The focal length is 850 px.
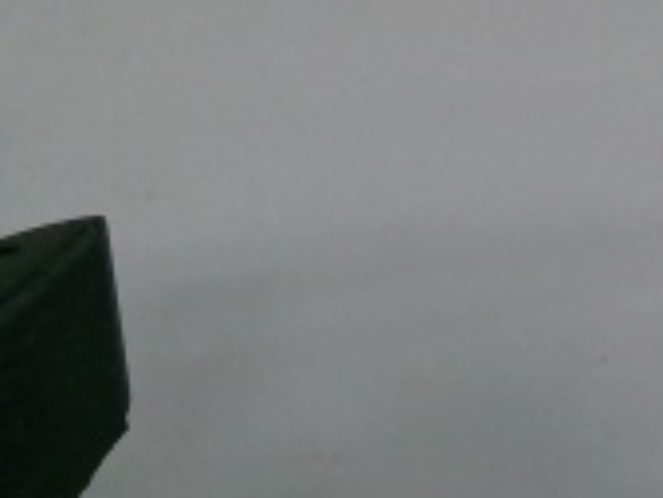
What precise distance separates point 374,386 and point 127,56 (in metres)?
0.078

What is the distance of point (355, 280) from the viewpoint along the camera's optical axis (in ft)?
0.467

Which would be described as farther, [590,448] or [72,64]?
[72,64]

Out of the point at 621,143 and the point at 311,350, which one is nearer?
the point at 311,350

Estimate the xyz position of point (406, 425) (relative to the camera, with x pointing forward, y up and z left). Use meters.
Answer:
(0.129, -0.027, -0.012)

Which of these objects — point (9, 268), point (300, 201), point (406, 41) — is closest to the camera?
point (9, 268)

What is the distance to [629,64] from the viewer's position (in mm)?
177

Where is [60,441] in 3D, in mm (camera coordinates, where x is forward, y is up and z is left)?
(83, -18, 24)

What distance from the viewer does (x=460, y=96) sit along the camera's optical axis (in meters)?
0.167

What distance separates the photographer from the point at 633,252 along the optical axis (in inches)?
5.89

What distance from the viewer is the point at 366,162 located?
0.156 meters

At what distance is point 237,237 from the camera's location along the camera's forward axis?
145 mm

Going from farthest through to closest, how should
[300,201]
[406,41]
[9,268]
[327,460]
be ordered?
[406,41] > [300,201] > [327,460] > [9,268]

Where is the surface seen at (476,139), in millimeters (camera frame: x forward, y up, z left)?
(161, 21, -28)

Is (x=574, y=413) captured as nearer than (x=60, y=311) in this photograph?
No

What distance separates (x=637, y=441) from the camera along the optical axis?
130mm

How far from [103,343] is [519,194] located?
0.089 meters

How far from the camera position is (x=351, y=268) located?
14.3cm

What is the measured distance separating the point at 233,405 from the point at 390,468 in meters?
0.025

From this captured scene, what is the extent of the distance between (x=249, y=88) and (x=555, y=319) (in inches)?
2.79

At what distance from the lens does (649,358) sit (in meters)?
0.138

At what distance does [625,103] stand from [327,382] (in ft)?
0.290

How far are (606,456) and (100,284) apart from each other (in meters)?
0.081
